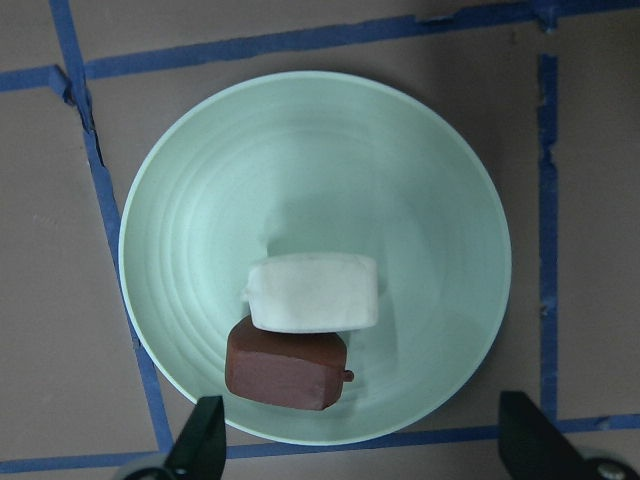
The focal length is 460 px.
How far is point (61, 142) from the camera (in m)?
0.249
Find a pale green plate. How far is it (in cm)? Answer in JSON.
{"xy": [296, 160], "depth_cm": 24.4}
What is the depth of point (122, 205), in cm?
25.7
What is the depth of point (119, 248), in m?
0.234
